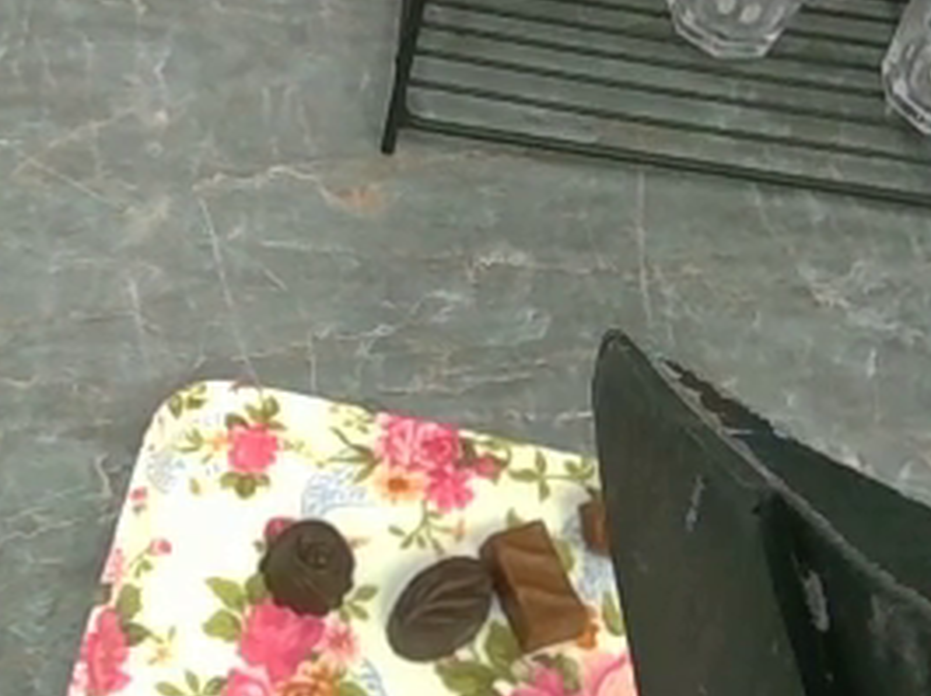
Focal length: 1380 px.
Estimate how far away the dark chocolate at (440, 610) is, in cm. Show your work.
True size ≈ 3.6 cm
Edges: (398, 653), (484, 566)
Apparent size = sqrt((484 - 398)^2 + (653 - 566)^2) = 122 px
Distance = focal length * true size / apparent size = 1380 * 3.6 / 122 = 40.7 cm
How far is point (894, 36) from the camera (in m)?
0.517
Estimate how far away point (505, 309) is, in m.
0.481
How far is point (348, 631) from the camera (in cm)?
41.1
